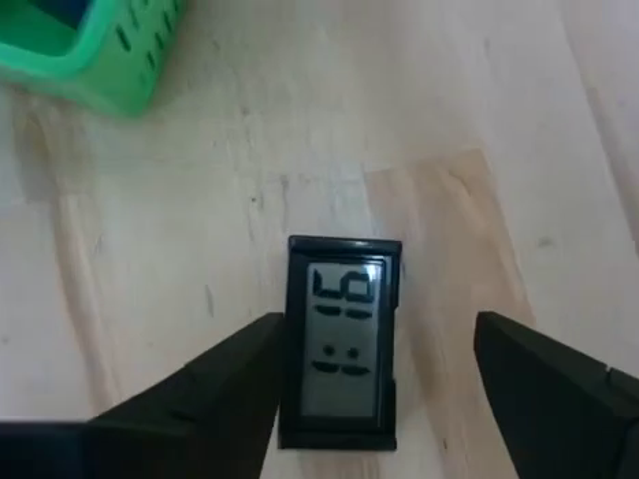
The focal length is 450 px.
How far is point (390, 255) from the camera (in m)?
0.12
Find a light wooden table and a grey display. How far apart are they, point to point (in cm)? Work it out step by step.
Light wooden table: pixel (613, 178), depth: about 15.3 cm
Grey display: pixel (342, 341), depth: about 12.0 cm
Difference in the image plane: about 10.7 cm
Depth difference = 15.3 - 12.0 = 3.3 cm
Straight-line distance = sqrt(difference in the image plane^2 + depth difference^2) = sqrt(10.7^2 + 3.3^2) = 11.2 cm
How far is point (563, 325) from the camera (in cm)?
14.6
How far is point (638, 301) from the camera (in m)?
0.15
